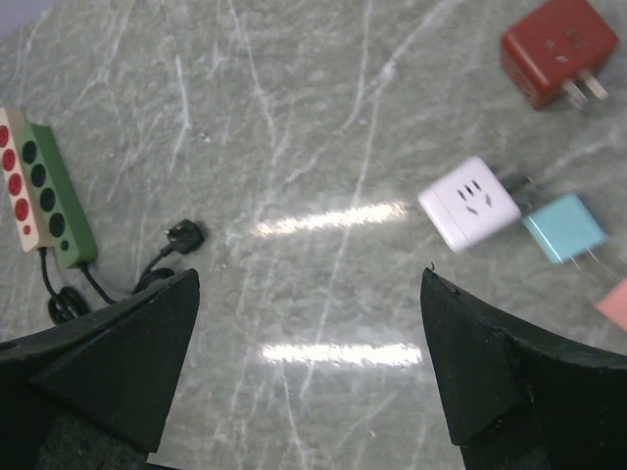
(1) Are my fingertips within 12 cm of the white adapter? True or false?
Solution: False.
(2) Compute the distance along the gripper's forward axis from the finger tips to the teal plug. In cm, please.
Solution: 11.1
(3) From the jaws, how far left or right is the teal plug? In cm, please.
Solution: 19.0 to the right
